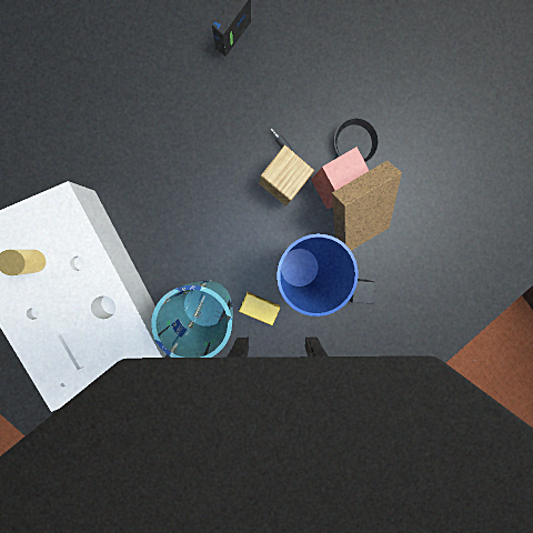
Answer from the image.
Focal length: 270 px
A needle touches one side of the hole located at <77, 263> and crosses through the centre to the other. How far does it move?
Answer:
0.016 meters
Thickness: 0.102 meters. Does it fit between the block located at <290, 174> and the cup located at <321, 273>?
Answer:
no
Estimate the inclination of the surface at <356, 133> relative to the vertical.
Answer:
90°
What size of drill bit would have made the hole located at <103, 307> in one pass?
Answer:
0.026 meters
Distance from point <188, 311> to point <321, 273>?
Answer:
0.181 meters
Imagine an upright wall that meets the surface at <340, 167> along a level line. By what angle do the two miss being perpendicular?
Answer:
0°
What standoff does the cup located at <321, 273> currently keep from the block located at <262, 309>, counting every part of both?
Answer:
0.027 meters
